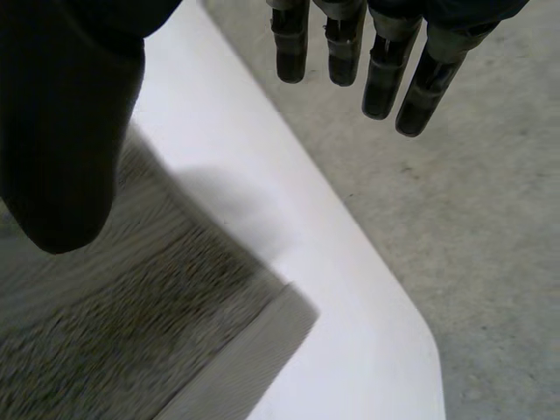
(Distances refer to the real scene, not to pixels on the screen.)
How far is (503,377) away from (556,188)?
11.17 inches

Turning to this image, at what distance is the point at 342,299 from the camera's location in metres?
0.34

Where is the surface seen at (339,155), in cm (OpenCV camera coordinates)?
(9.6, -7.9, 52.6)

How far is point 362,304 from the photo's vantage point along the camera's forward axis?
0.37 meters

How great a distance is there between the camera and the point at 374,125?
499mm

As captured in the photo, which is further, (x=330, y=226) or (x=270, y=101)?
(x=270, y=101)

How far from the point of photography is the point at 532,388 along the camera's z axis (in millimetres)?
491

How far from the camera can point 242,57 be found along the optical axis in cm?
54.9

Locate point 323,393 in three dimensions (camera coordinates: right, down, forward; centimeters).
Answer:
(3.1, 12.5, 22.9)

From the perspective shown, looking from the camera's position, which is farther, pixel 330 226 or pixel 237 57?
pixel 237 57

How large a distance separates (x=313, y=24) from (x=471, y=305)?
47.2 centimetres

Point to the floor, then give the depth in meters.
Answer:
(455,220), 0.485 meters

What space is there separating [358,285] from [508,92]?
31.2cm

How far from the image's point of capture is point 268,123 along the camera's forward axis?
484mm

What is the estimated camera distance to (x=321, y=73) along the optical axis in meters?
0.51

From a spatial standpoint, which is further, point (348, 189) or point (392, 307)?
point (348, 189)

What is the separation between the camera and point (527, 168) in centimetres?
44.1

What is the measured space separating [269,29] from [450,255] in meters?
0.43
